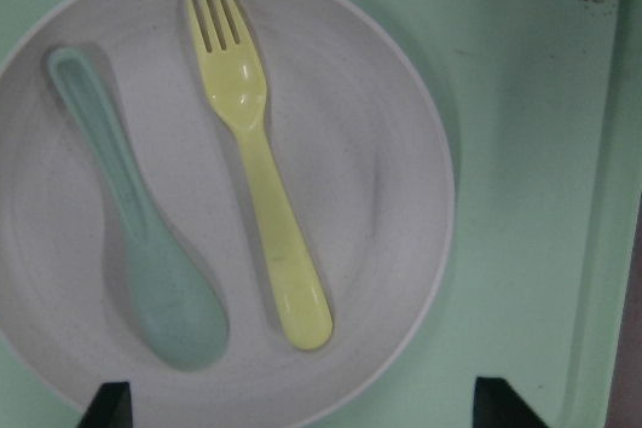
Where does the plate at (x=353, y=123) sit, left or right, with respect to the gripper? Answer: I'm going with right.
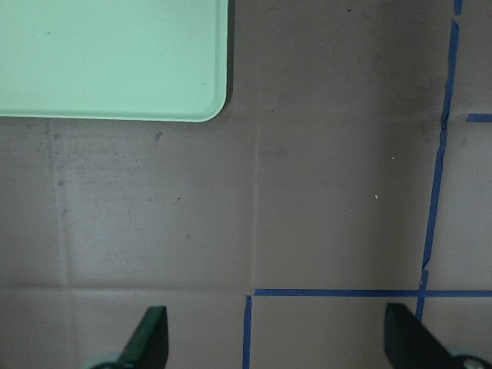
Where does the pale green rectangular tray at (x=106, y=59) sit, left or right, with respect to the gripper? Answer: I'm going with left.
